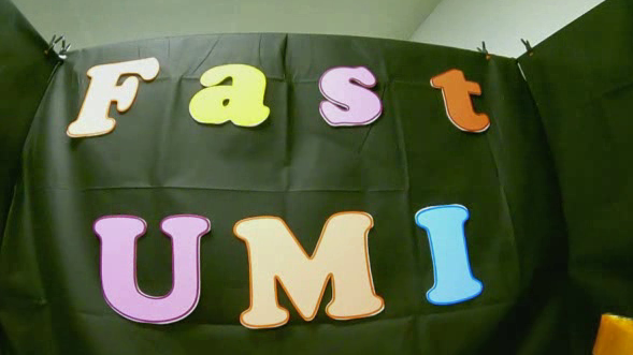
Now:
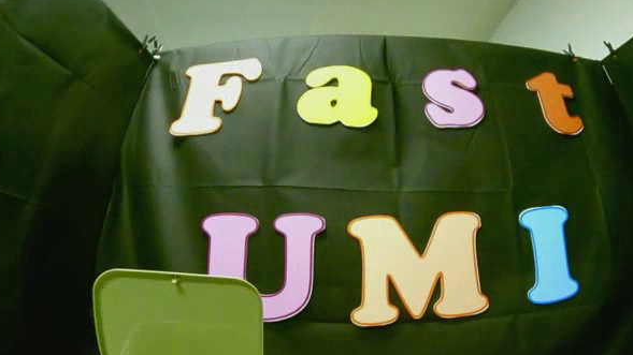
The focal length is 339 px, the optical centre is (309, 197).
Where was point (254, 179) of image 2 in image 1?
[142, 180]
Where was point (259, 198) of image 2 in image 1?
[147, 200]
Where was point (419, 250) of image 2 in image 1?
[308, 251]
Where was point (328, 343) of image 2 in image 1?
[220, 345]
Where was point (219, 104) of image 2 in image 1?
[115, 104]
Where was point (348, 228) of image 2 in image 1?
[234, 230]
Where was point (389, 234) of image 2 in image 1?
[276, 235]
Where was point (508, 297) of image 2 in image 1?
[406, 298]
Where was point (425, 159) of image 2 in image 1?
[316, 158]
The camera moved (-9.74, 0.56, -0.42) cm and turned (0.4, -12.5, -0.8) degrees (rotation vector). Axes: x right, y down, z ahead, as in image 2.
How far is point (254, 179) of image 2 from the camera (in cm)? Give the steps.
In image 1: (142, 180)
Lens distortion: too large to triangulate
Depth ≈ 85.4 cm
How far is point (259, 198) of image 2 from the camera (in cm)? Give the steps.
In image 1: (147, 200)
Lens distortion: too large to triangulate
Depth ≈ 83.4 cm
